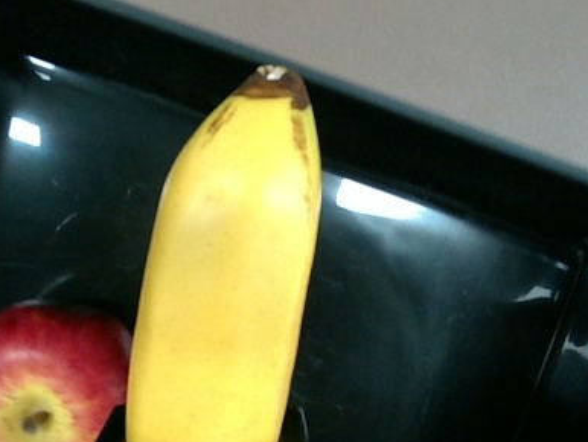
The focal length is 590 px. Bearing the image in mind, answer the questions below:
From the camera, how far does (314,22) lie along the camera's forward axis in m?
0.267

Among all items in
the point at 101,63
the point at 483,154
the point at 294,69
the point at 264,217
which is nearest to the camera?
the point at 264,217

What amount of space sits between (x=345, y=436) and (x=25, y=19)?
223 mm

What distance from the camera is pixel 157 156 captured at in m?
0.258

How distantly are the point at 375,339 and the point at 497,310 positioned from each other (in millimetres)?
59

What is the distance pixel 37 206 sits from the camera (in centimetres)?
25.1

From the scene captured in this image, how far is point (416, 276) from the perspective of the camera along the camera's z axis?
0.913 ft

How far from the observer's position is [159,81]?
0.235 meters

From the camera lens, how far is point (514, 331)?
0.286 meters

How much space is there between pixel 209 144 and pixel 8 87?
0.172 m

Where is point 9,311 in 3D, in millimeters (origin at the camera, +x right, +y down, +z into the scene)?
(-105, 33, 208)

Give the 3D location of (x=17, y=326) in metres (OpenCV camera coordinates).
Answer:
(-0.098, 0.037, 0.200)

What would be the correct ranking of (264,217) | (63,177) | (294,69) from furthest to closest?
(63,177)
(294,69)
(264,217)

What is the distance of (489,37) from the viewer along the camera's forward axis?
0.277m

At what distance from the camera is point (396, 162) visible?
0.247m

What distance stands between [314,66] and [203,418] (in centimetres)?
18.5

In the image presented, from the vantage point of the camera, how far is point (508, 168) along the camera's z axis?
0.647 feet

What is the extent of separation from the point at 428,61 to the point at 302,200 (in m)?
0.178

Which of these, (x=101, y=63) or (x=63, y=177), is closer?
(x=101, y=63)

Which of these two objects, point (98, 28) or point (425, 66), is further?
point (425, 66)

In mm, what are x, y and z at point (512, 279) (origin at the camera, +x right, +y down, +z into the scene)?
(101, 28, 284)

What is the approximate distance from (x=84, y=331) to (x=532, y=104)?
8.65 inches
